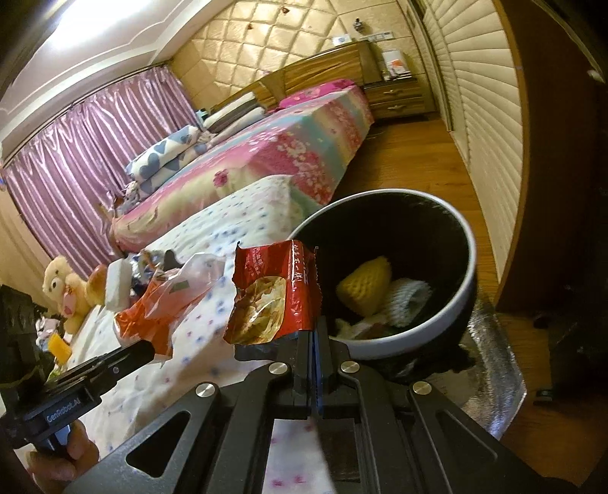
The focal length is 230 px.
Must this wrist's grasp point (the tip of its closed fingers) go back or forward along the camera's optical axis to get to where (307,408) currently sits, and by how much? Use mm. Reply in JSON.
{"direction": "back", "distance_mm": 64}

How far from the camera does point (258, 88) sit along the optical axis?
2.003m

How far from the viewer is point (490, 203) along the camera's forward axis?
592 mm

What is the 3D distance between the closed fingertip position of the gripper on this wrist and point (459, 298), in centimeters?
10.0

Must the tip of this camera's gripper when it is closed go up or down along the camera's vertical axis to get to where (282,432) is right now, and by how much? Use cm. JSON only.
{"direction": "down", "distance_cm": 7.0}

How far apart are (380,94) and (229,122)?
133.7 centimetres

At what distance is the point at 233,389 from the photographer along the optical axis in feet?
0.225

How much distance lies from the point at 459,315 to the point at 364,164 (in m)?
1.318

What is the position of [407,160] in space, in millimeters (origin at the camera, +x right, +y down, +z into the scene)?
(563, -573, 1162)

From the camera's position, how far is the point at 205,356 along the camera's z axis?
16.3 centimetres

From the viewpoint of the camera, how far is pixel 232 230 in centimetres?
29.1

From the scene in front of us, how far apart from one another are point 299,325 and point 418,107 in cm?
224.1

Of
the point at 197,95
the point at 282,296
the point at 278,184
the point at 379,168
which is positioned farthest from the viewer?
the point at 197,95

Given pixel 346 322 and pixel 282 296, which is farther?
pixel 346 322

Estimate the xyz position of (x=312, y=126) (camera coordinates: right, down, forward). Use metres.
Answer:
(0.016, -0.578, 0.889)

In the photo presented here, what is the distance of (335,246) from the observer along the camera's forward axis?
11.17 inches

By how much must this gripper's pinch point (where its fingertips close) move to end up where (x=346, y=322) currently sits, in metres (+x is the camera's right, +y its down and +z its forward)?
(0.046, 0.040, 0.156)

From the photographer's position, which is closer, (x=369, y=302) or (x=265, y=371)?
(x=265, y=371)

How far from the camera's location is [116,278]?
0.822 ft

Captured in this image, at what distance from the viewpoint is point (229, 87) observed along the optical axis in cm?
216.0

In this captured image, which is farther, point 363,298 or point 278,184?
point 278,184

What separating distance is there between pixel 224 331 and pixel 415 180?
111.0 cm

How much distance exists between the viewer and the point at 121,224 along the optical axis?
4.351 feet

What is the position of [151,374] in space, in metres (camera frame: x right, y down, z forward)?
(-0.152, 0.110, 0.170)

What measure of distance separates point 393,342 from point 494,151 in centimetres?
67.7

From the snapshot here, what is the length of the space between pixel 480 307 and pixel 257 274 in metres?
0.369

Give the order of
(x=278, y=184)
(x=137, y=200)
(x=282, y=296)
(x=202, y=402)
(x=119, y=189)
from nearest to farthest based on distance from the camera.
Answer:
1. (x=202, y=402)
2. (x=282, y=296)
3. (x=278, y=184)
4. (x=137, y=200)
5. (x=119, y=189)
